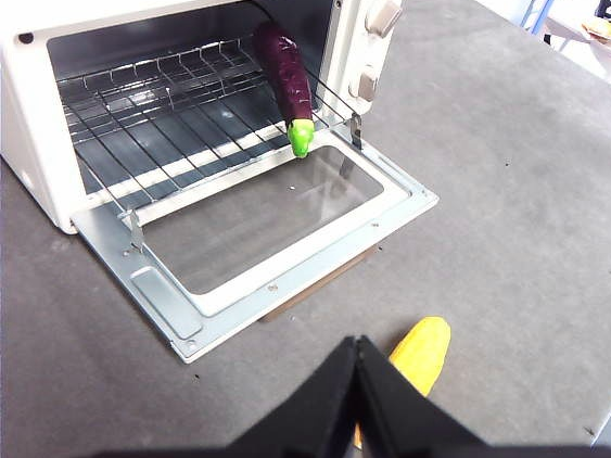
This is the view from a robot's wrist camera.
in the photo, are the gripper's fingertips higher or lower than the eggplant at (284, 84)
lower
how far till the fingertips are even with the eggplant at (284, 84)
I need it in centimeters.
approximately 38.3 cm
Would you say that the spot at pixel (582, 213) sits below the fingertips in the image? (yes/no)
no
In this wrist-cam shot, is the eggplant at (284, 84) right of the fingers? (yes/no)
no
